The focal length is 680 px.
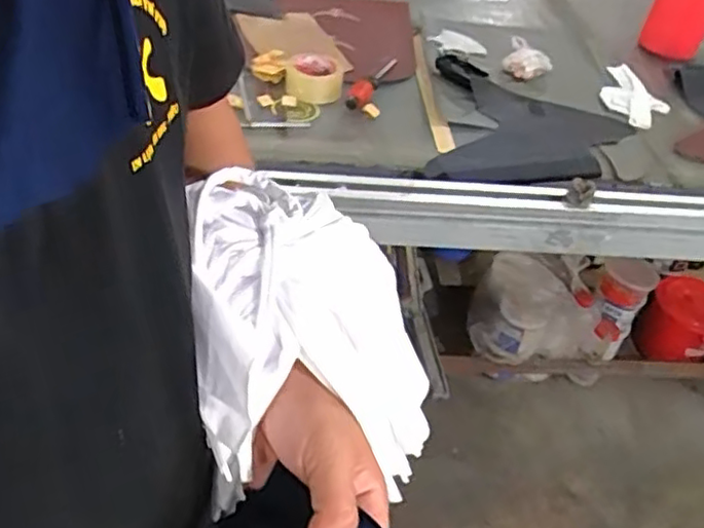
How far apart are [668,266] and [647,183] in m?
0.869

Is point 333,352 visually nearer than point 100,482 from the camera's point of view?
No

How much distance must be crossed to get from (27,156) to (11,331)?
64mm

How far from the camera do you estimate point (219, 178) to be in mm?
396

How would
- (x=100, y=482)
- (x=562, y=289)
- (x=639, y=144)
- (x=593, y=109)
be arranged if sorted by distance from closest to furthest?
(x=100, y=482), (x=639, y=144), (x=593, y=109), (x=562, y=289)

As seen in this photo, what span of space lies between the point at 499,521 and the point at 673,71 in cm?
108.1

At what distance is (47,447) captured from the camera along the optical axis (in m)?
0.271

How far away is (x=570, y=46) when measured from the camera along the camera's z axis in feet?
4.773

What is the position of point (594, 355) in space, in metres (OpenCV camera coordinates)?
(0.629, 0.238, 1.756)

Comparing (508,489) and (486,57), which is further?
(508,489)

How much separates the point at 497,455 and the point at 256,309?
1473mm

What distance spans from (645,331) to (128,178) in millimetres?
1895

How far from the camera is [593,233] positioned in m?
1.013

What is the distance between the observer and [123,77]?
0.240 m

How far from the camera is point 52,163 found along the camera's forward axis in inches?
8.64

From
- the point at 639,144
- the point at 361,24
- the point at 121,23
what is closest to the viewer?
the point at 121,23

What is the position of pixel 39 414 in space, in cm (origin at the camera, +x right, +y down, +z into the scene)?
(-12.1, 5.8, 26.2)

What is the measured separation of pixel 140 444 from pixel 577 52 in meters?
1.369

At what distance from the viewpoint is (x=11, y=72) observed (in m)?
0.195

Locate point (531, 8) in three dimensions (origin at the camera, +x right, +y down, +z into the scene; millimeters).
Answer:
(433, -615, 1632)

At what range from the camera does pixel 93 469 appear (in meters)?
0.297

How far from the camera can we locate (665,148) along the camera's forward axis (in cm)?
118.3

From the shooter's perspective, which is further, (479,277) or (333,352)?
(479,277)
